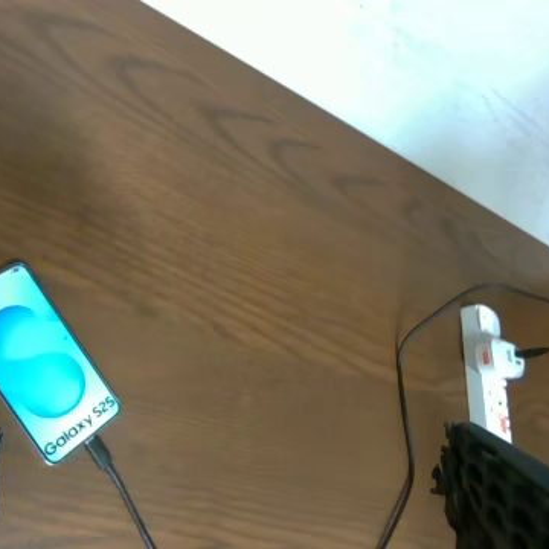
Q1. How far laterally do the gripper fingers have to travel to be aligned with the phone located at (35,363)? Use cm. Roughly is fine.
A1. 14 centimetres to the left

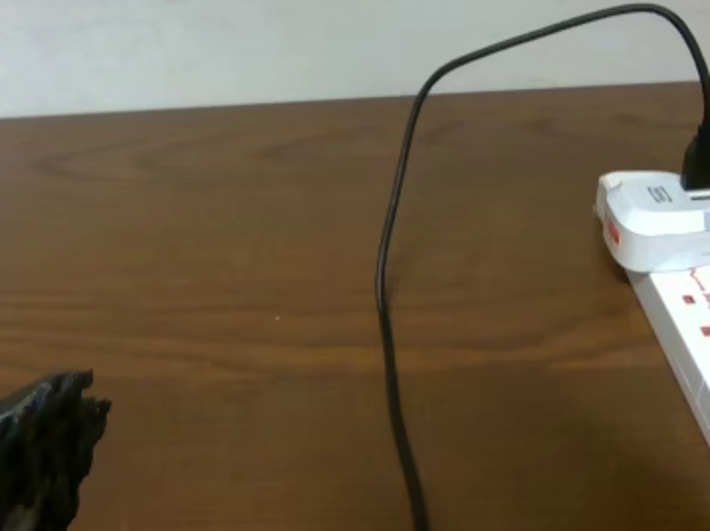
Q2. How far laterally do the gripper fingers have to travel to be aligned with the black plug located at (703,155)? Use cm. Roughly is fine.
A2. 16 centimetres to the right

